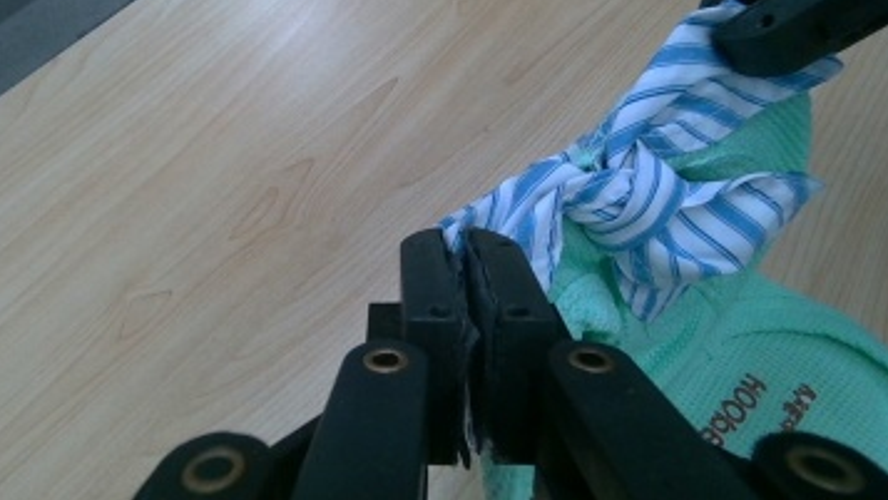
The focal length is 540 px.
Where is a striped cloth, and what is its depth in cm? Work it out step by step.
Location: (682, 230)
Edge pixels: (610, 113), (737, 267)
Apparent size = √((737 − 610)² + (267 − 113)²) = 200 px
Actual size ≈ 4.3 cm
Depth = focal length × actual size ÷ apparent size = 540 × 4.3 ÷ 200 = 11.6 cm
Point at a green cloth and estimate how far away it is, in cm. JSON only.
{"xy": [747, 347], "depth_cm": 20.7}
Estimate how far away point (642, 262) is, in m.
0.120
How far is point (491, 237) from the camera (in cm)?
9.7
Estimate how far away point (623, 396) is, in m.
0.062
